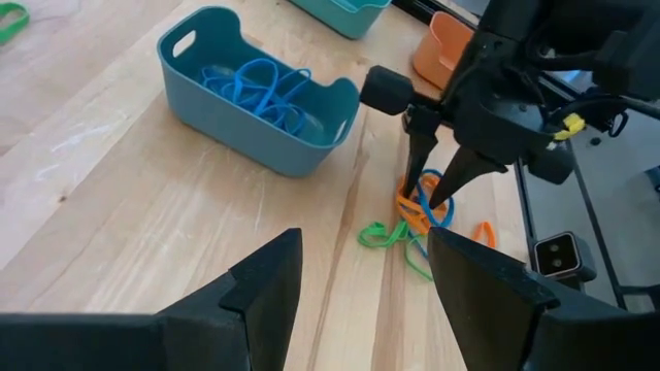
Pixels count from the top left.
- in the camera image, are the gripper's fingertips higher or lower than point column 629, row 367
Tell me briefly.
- In the camera image, the gripper's fingertips appear higher than point column 629, row 367.
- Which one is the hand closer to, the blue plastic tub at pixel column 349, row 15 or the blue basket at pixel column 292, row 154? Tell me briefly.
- The nearer one: the blue basket.
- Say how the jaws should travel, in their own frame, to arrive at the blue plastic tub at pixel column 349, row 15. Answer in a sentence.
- Move the gripper 0.9 cm right, 11.9 cm up and 38.6 cm forward.
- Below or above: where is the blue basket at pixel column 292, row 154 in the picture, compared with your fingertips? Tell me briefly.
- In the picture, the blue basket at pixel column 292, row 154 is above the fingertips.
